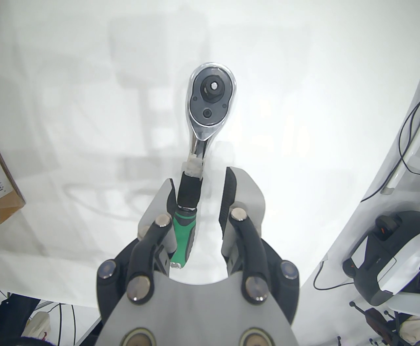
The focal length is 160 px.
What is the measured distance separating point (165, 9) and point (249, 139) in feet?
0.361

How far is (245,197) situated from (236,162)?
5.9 cm

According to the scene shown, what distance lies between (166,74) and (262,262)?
0.132m

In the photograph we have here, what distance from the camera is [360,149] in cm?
14.3

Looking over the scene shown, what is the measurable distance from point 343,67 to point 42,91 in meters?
0.237

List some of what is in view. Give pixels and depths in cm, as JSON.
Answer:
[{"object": "steel ratchet wrench", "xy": [198, 145], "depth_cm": 12.1}]

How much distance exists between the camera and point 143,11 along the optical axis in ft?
0.310

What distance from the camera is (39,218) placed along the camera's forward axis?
17.4 cm

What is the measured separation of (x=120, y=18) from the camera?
96mm

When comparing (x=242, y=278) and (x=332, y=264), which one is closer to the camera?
(x=242, y=278)

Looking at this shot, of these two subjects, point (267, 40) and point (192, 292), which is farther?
point (267, 40)

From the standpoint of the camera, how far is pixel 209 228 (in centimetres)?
18.6

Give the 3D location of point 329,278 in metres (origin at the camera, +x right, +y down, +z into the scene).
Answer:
(1.029, 0.864, 1.257)

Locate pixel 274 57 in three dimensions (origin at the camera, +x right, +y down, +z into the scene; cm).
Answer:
(4.9, -8.5, 10.9)

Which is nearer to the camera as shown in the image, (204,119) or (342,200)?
(204,119)

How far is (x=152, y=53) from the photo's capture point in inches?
4.20

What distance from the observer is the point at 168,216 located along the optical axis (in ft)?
0.291

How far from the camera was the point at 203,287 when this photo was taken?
0.194ft
